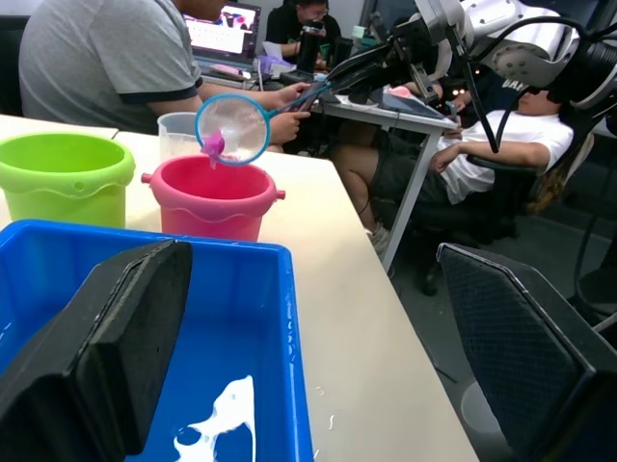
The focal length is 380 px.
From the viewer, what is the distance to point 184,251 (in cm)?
9.5

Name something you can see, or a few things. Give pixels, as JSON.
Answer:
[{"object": "laptop", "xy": [225, 30]}, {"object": "desk", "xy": [384, 114]}]

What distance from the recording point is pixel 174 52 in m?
0.831

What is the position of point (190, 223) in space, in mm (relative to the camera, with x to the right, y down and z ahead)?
(-102, -3, 345)

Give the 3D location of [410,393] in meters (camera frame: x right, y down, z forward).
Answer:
(0.089, 0.137, 0.309)

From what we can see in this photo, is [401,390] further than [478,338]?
Yes

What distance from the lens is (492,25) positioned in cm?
35.2

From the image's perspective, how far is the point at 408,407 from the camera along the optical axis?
0.295 meters

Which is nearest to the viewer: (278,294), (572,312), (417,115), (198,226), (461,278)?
(572,312)

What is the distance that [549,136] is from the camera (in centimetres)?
136.0

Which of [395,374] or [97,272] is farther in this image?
[395,374]

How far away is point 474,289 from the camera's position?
85mm

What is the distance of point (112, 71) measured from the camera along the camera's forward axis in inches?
32.31

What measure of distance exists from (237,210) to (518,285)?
289 mm

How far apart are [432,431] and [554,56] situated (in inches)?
13.99

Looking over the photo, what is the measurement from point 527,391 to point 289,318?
0.180 metres

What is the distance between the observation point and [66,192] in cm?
33.1

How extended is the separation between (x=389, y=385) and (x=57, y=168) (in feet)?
1.270
